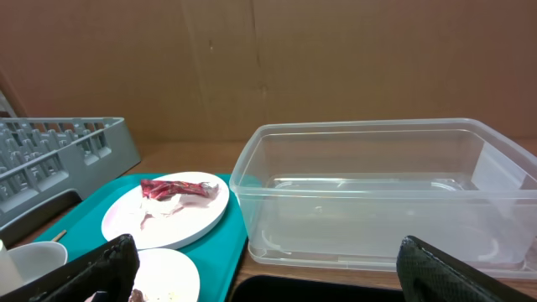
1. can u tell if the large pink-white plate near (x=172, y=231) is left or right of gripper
Left.
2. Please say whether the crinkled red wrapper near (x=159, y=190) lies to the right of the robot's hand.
No.
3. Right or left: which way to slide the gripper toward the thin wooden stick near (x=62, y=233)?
Left.
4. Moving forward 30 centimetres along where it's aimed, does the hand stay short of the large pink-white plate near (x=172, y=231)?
No.
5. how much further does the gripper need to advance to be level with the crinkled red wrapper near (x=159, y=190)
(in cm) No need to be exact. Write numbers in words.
Thirty-one centimetres.
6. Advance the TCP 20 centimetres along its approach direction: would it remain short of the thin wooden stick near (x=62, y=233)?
Yes.
